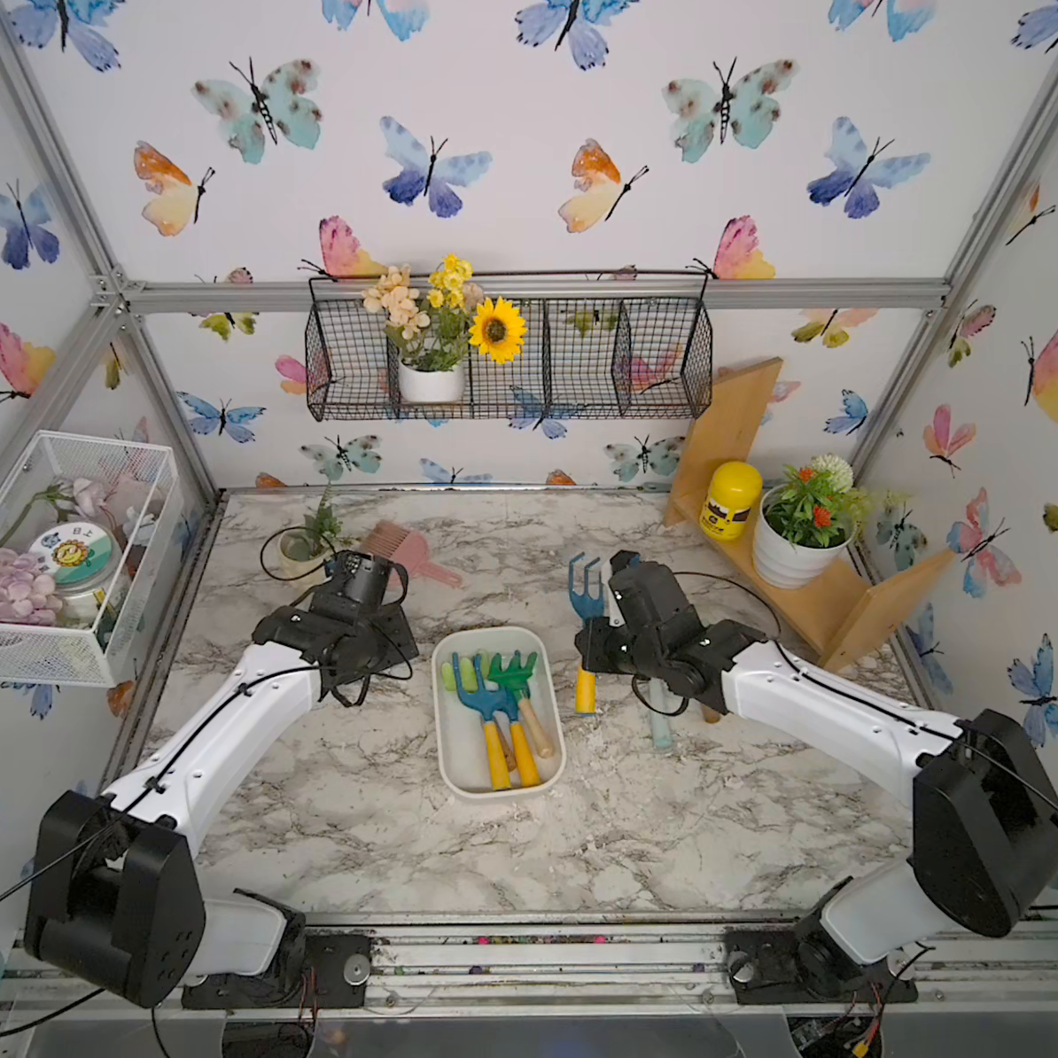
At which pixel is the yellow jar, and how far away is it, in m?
(735, 486), 0.995 m
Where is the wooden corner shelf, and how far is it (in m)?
(831, 613), 0.966 m
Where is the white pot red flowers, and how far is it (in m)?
(805, 519), 0.885 m
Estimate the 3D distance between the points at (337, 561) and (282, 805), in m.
0.408
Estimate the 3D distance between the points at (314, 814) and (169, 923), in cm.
46.2
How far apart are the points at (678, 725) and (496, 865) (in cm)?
31.6
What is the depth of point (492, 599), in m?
1.083
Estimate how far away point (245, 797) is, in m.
0.880
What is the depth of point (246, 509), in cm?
121.9
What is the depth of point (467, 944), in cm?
78.3
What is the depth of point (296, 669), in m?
0.545
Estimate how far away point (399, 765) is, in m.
0.909
